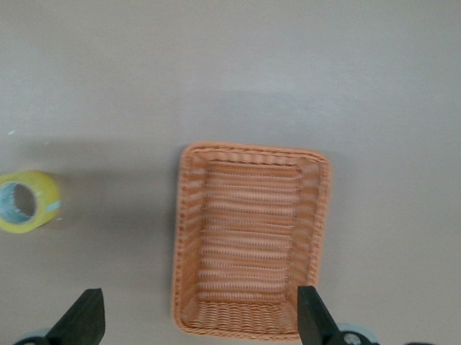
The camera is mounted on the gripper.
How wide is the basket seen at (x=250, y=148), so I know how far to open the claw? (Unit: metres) 0.246 m
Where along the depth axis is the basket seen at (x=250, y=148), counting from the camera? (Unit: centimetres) 53.5 cm
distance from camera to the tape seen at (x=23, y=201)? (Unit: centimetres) 61.5 cm
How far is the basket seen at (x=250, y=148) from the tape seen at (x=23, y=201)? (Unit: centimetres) 43.9 cm
